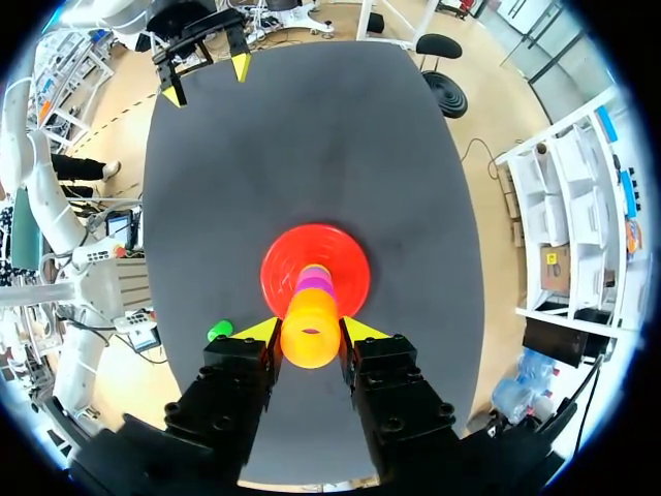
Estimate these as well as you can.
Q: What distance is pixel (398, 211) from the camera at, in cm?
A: 34.9 cm
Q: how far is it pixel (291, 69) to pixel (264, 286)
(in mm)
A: 451 mm
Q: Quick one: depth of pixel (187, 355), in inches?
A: 13.4 in
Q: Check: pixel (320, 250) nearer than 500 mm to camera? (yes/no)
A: Yes
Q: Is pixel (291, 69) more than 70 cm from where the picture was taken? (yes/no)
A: No
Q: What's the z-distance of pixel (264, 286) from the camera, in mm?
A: 326 mm
